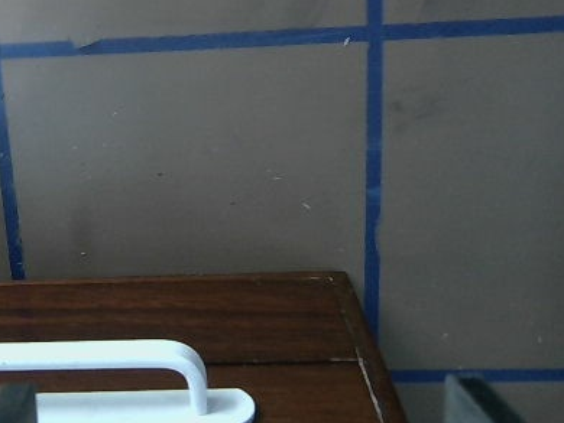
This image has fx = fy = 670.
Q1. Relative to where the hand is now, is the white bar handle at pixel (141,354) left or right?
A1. Left.

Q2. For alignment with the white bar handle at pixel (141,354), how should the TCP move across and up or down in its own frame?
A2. Left 3.3 centimeters, down 4.6 centimeters.

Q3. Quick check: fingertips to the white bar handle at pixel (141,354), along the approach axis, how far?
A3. 13.0 centimeters.

